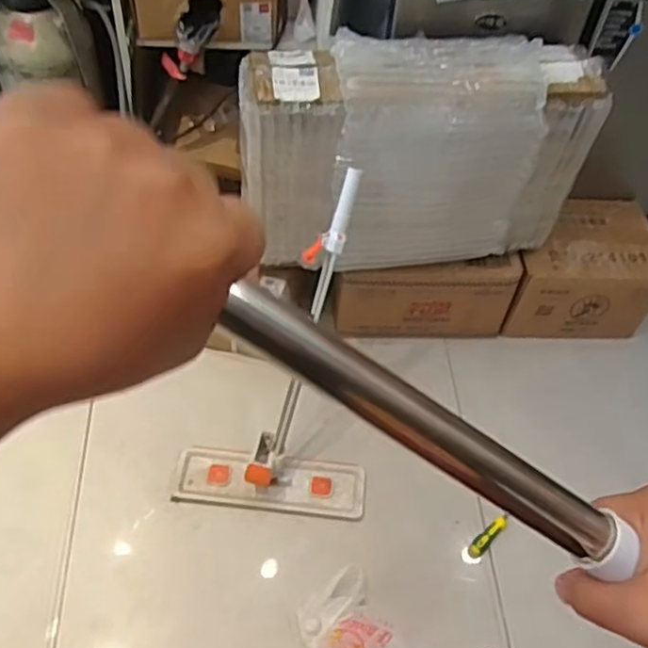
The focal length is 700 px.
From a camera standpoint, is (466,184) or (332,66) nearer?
(332,66)

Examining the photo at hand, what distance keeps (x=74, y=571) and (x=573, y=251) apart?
119.8 cm

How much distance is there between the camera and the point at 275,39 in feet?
4.56

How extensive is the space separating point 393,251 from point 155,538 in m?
0.72

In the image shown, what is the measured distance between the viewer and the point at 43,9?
1290 millimetres

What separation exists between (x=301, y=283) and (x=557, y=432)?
29.52 inches

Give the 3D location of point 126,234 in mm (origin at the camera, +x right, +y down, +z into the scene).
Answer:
(-54, -24, 193)

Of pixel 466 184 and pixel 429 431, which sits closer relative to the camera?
pixel 429 431

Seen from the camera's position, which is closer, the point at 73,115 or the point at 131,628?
the point at 73,115

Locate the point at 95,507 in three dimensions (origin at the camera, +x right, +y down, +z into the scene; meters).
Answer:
(-0.440, 0.353, 1.352)

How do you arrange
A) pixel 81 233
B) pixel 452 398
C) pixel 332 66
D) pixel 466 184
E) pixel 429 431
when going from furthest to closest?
pixel 452 398
pixel 466 184
pixel 332 66
pixel 429 431
pixel 81 233

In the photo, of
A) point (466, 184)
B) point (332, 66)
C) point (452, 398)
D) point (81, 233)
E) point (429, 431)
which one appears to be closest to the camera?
point (81, 233)

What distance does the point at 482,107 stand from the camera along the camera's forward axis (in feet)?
3.81

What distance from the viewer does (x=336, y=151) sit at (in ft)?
3.88

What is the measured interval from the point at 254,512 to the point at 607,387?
87.1 centimetres

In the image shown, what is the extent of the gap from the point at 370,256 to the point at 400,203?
142 millimetres

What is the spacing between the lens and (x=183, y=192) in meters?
0.20

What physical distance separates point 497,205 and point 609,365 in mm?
550

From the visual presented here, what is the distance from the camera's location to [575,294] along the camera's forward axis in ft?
4.97

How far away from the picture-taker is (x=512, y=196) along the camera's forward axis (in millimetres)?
1319

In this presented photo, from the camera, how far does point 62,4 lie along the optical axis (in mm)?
1269

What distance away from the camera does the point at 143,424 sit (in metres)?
1.42

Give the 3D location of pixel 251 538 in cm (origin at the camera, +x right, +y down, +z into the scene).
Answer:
(-13.5, 39.8, 129.4)
